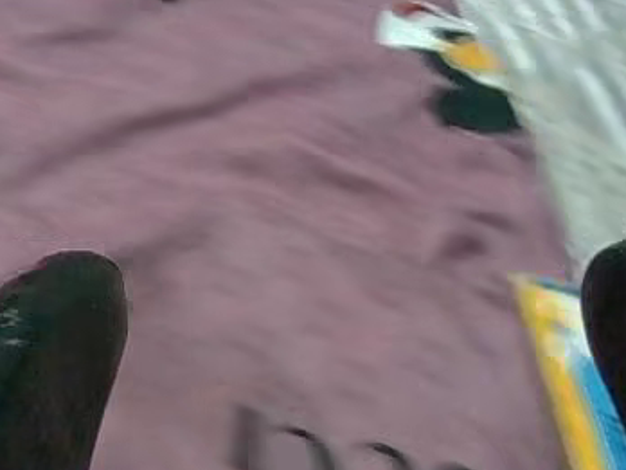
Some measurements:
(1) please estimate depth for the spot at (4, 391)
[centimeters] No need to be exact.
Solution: Close to 6 cm.
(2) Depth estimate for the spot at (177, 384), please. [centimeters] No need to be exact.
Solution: 18 cm from the camera.
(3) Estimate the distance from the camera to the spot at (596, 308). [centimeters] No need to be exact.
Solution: Approximately 10 cm.
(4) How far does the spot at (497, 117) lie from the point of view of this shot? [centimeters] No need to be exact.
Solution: That's 36 cm.
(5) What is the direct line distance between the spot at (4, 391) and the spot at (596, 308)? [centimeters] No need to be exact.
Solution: 7 cm or so.
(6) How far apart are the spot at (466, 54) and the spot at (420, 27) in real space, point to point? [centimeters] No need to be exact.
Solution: Around 3 cm, point to point.
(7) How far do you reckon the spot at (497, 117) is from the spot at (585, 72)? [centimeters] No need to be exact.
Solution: Approximately 12 cm.
